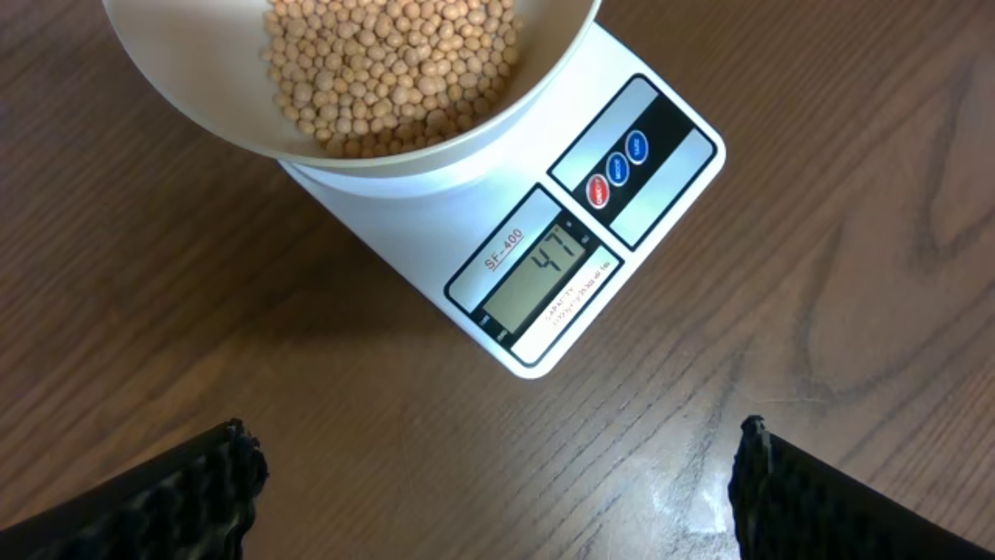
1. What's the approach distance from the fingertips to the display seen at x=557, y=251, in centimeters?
15.0
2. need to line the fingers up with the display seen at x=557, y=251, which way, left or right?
right
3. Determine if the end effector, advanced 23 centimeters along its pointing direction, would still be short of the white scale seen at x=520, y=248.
no
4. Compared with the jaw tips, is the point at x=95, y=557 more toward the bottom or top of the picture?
bottom
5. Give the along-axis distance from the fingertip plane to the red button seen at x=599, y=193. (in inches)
6.5
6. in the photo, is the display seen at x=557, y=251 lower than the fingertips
no
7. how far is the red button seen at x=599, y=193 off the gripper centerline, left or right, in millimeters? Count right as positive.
+46
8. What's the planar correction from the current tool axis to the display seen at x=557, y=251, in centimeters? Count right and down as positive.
(+2.6, +2.0)
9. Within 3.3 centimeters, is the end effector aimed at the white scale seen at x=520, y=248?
yes
